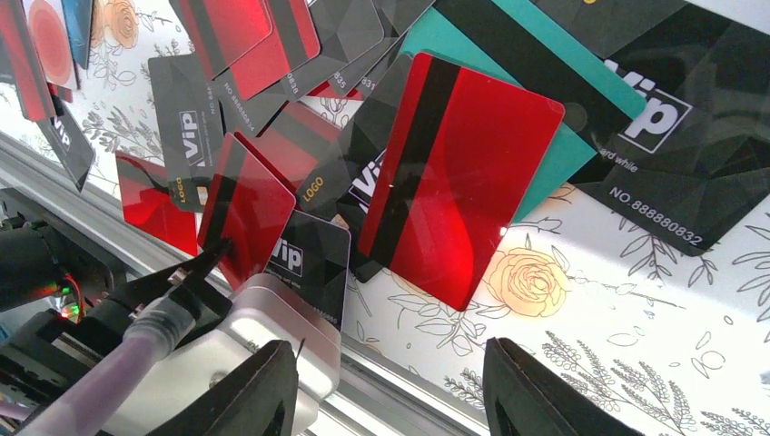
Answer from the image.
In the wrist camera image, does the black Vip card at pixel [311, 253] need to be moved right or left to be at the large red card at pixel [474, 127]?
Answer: right
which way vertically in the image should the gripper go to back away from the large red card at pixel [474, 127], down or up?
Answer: down
